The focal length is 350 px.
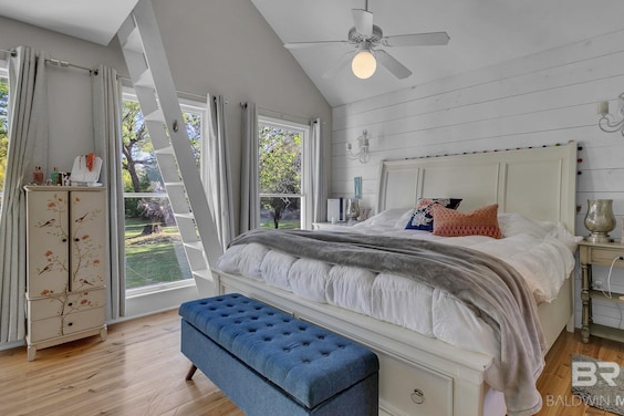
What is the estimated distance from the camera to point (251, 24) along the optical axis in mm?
4211

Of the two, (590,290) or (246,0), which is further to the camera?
(246,0)

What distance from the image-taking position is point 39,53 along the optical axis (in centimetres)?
286

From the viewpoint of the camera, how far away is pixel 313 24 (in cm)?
406

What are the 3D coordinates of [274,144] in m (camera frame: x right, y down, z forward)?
(-0.49, -0.86, 4.65)

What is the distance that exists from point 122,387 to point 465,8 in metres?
4.01

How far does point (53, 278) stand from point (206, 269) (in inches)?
44.5

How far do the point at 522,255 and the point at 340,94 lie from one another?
3502 mm

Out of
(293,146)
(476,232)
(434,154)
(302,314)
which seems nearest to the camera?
(302,314)

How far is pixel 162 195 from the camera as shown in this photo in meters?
3.72

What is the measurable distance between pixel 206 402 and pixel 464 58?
3.79 metres

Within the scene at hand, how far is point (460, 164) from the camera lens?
145 inches

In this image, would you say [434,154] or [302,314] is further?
[434,154]

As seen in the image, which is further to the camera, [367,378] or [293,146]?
[293,146]

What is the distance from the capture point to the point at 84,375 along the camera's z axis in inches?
94.9

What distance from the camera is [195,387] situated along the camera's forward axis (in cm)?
223

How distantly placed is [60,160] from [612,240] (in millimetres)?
4613

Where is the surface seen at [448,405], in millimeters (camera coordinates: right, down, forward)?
(564, 811, 1419)

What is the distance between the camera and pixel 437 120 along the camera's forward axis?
3.95 metres

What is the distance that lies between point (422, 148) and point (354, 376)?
3.23 meters

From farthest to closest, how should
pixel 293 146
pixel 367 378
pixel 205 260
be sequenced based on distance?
pixel 293 146, pixel 205 260, pixel 367 378

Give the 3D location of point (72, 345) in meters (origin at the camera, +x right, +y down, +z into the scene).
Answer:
(-1.90, 1.09, 2.88)

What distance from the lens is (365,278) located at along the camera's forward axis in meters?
1.77
